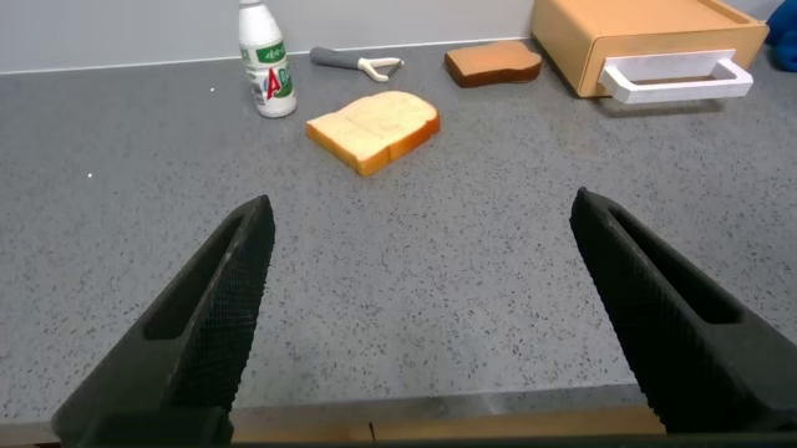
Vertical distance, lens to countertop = 260 millimeters
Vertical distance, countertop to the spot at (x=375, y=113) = 21 millimeters
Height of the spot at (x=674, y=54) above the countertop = 55 millimeters
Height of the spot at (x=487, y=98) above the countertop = 0 millimeters
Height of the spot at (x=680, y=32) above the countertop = 79 millimeters
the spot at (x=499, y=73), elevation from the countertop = 16 millimeters
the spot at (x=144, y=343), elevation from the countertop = 196 millimeters
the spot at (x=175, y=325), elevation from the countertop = 192 millimeters
